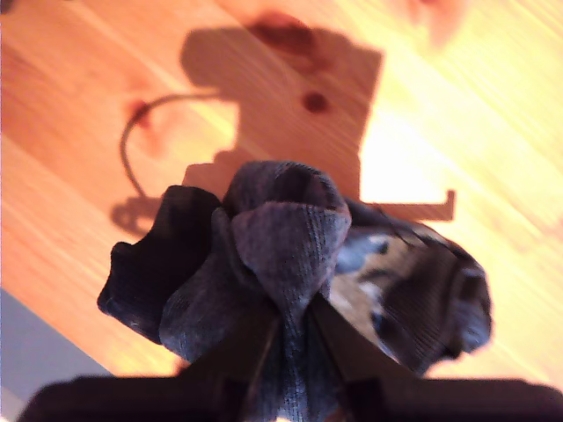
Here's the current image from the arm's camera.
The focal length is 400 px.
In this image, the depth of the spot at [393, 361] is roughly 8.4cm.
The distance from the camera to the knit fabric near [290, 238] is 10.4cm.
The photo places the spot at [84, 129] at a depth of 24.4cm.
